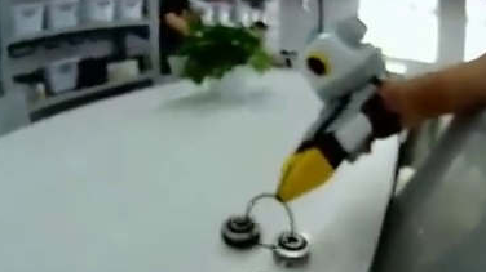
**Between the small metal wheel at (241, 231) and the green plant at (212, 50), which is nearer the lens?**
Between the small metal wheel at (241, 231) and the green plant at (212, 50), the nearer to the camera turns out to be the small metal wheel.

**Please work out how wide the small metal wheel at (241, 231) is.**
For the small metal wheel at (241, 231), the width is 4.2 centimetres.

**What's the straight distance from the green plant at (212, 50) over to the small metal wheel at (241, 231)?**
A string stretched from the green plant at (212, 50) to the small metal wheel at (241, 231) would measure 73.0 centimetres.

